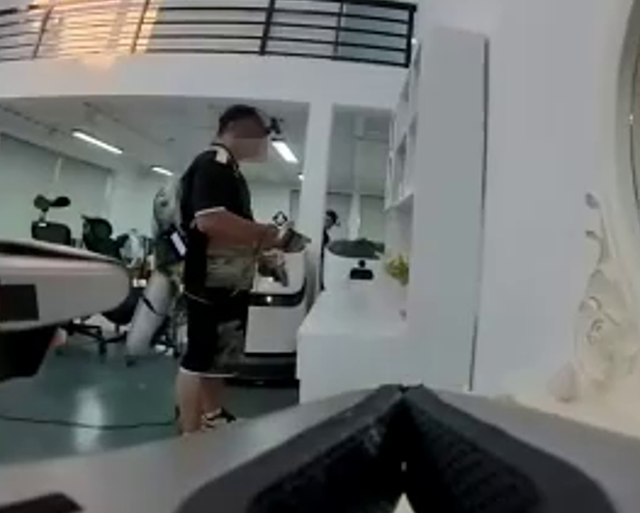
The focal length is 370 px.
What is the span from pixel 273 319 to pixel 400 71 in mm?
2607

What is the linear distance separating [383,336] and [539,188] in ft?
2.285

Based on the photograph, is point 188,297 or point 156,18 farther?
point 156,18

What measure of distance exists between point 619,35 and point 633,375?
52.2 centimetres

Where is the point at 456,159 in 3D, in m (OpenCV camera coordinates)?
(0.466, -0.336, 1.174)

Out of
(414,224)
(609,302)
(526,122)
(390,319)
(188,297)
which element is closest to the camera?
(609,302)

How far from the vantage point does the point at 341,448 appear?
82 millimetres

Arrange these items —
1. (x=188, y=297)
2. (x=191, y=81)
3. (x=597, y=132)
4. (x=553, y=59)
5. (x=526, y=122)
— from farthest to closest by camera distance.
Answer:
(x=191, y=81)
(x=188, y=297)
(x=526, y=122)
(x=553, y=59)
(x=597, y=132)

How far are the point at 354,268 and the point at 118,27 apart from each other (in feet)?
13.158

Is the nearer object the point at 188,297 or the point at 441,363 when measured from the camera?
the point at 441,363

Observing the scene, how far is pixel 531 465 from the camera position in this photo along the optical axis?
62 mm

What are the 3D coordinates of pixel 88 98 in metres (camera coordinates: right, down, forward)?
(-2.711, -1.688, 3.782)

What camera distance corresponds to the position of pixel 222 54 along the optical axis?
3.497 meters

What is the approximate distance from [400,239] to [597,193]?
1.278 meters

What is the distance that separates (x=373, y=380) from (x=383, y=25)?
11.807ft

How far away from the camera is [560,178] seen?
0.674m

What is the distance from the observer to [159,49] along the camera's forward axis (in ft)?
11.932

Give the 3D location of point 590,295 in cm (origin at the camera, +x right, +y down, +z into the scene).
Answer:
(44.0, 7.8, 50.5)

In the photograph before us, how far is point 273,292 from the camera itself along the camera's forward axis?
2.560m

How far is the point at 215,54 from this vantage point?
3508 millimetres

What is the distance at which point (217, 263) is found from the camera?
5.446ft

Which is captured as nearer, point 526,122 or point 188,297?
point 526,122

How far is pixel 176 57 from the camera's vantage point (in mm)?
3568
